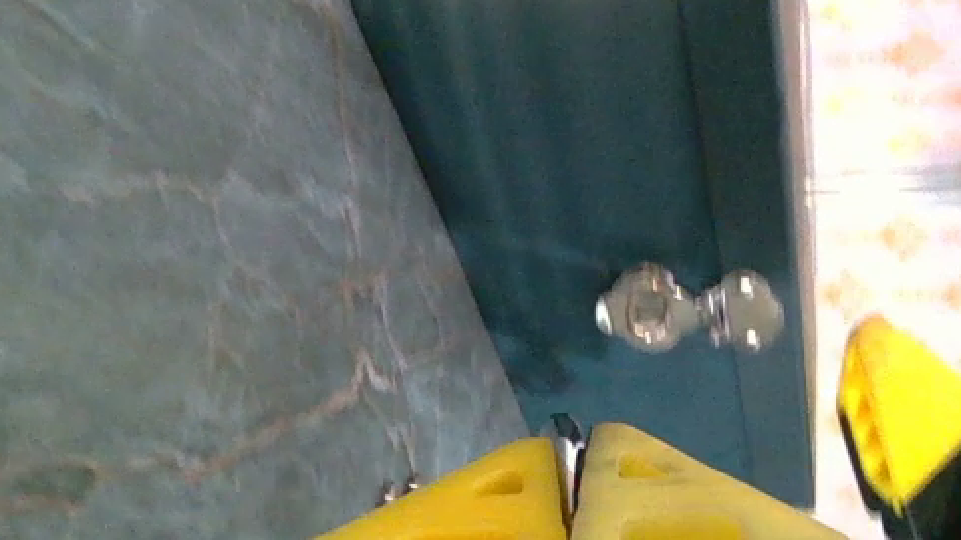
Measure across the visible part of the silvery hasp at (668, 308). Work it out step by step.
True size ≈ 3.9 cm
Edge pixels: (594, 308), (783, 308)
Size in pixels = 783 − 594 = 189 px
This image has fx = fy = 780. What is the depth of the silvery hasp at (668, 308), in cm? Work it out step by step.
Depth = focal length × true size ÷ size in pixels = 780 × 3.9 ÷ 189 = 16.1 cm
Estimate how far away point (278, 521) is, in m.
0.12
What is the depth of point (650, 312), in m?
0.17
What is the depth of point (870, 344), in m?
0.29
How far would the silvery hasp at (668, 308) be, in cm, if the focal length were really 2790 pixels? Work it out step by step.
Depth = focal length × true size ÷ size in pixels = 2790 × 3.9 ÷ 189 = 57.6 cm
